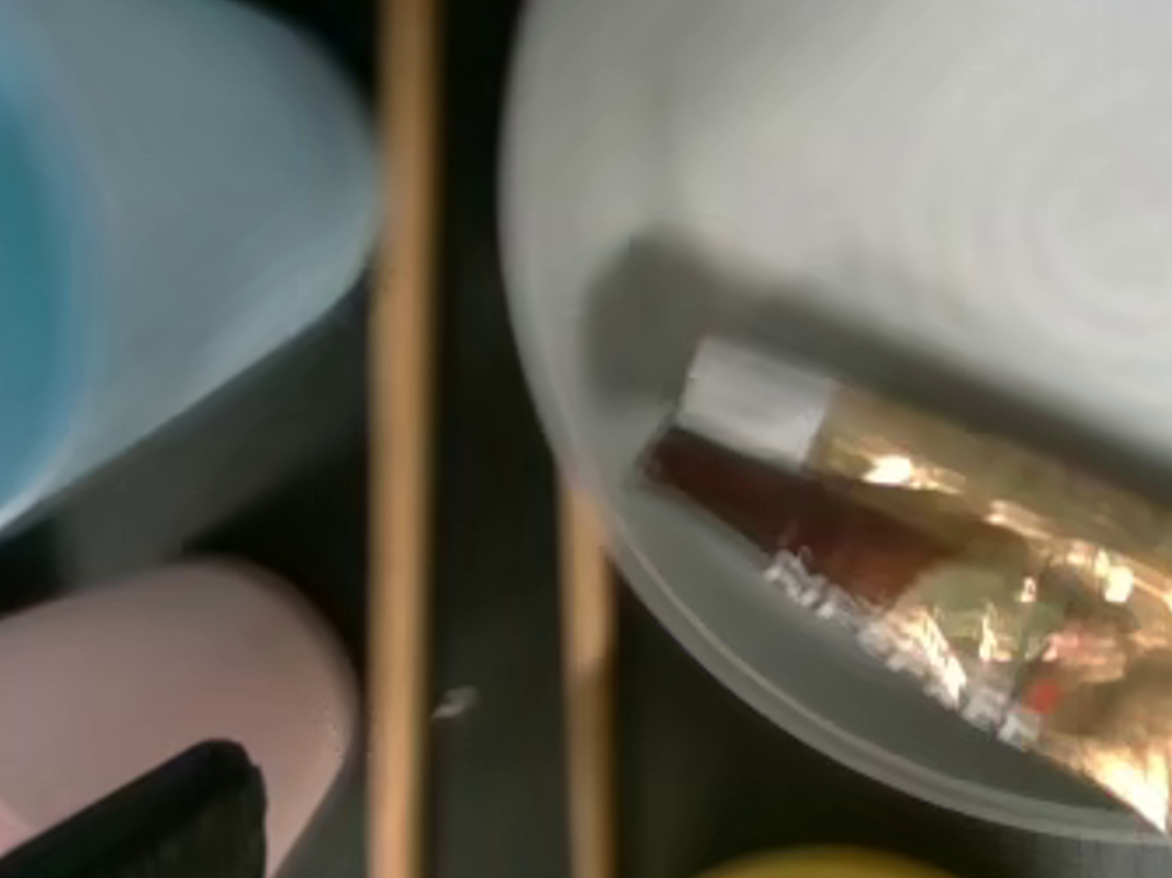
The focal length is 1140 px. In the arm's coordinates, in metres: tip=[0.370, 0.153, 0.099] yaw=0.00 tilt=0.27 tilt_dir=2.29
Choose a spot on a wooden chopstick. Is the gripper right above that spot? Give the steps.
Wooden chopstick: pixel (404, 302)
Where the gripper would land: (824, 522)
Gap right in the image ≈ -0.076 m
Gap up in the image ≈ 0.025 m
Image right, in the arm's axes = (cos(yaw), sin(yaw)) = (cos(0.00), sin(0.00)) = (1.000, 0.000)
Image up, in the arm's axes = (-sin(yaw), cos(yaw)) = (0.000, 1.000)
Move = gap right * image right + gap up * image up = -0.076 * (1.000, 0.000) + 0.025 * (0.000, 1.000) = (-0.076, 0.025) m
Target = tip + move = (0.370, 0.153) + (-0.076, 0.025) = (0.294, 0.178) m
Distance to move = sqrt((-0.076)^2 + 0.025^2) = 0.080 m
Lined up (within 0.02 m)? 0.080 >= 0.02, so no
